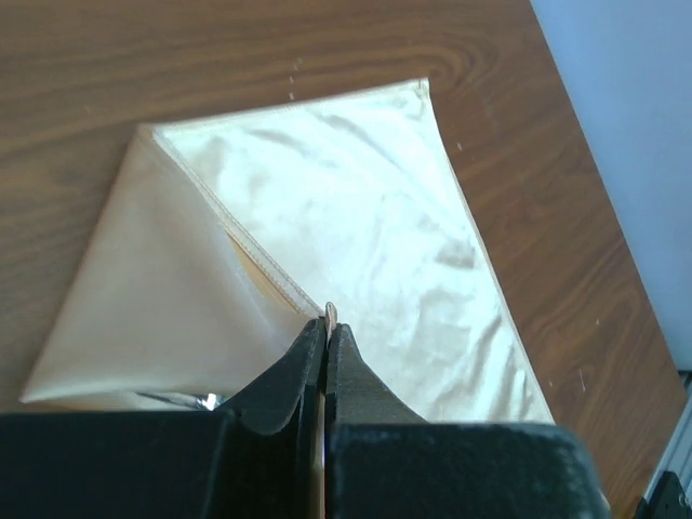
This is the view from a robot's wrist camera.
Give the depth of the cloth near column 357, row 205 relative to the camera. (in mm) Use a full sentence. In camera coordinates, the cloth near column 357, row 205 has a depth of 339 millimetres.
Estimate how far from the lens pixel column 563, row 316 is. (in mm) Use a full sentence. In camera coordinates, pixel column 563, row 316 has a depth of 476 millimetres.
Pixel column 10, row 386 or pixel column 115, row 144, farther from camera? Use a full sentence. From the camera's viewpoint, the farther of pixel column 10, row 386 and pixel column 115, row 144 is pixel column 115, row 144.
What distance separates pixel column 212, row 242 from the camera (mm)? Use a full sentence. Relative to the camera, pixel column 212, row 242 sits at a depth of 231 millimetres.
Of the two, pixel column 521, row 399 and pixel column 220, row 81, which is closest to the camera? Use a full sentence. Of pixel column 521, row 399 and pixel column 220, row 81, the shallower in depth is pixel column 220, row 81.
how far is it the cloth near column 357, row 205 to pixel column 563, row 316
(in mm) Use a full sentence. The Euclidean distance from the cloth near column 357, row 205 to pixel column 563, row 316 measures 293 millimetres.
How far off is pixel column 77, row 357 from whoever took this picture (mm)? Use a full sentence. Along the camera's viewing axis, pixel column 77, row 357 is 207 millimetres out.
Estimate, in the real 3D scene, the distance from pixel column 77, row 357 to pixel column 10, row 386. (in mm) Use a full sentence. In the real scene, pixel column 77, row 357 and pixel column 10, row 386 are separated by 35 millimetres, point to point.
